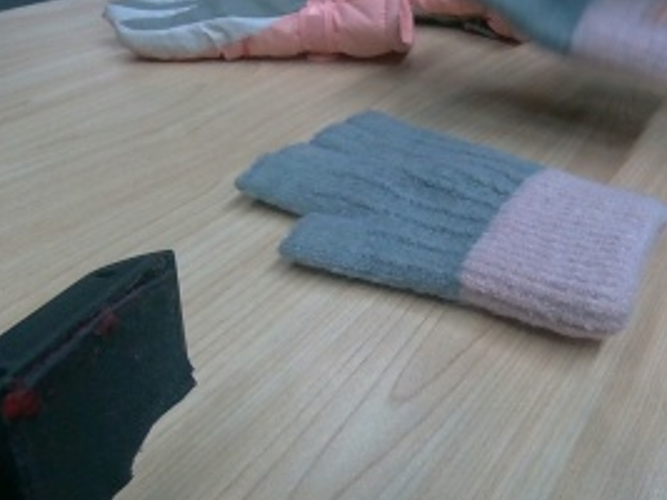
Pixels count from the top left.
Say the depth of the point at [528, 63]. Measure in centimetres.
34.7 cm.
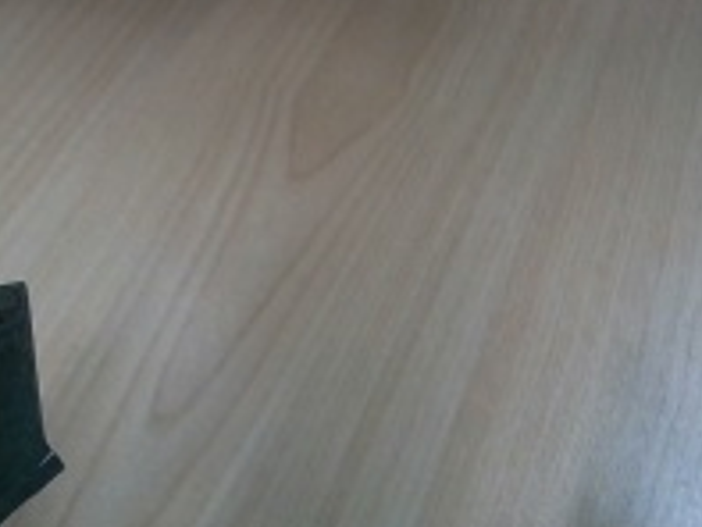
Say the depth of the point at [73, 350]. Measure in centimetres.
14.2 cm.
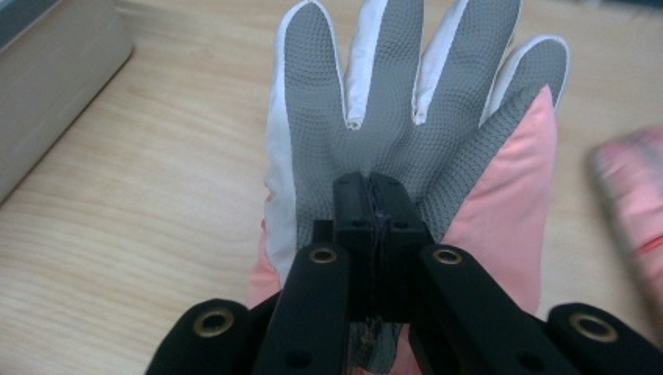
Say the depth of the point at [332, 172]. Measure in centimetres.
13.1 cm.
